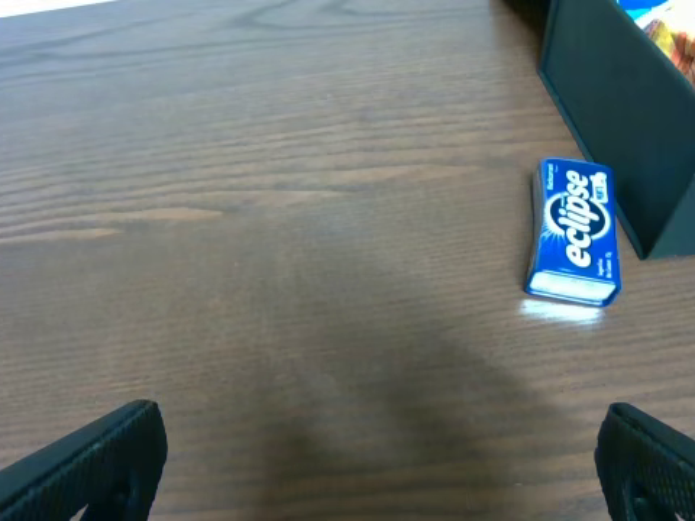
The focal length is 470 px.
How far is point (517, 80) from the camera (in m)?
0.344
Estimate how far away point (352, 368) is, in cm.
21.3
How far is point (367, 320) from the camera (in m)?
0.227
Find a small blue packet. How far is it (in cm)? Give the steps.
Position in the image: (574, 272)
Endpoints: (536, 229), (615, 234)
Size in the image = √((615 - 536)² + (234 - 229)²) = 79 px
Real size ≈ 3.7 cm
Depth = focal length × real size / size in the image = 470 × 3.7 / 79 = 22.0 cm
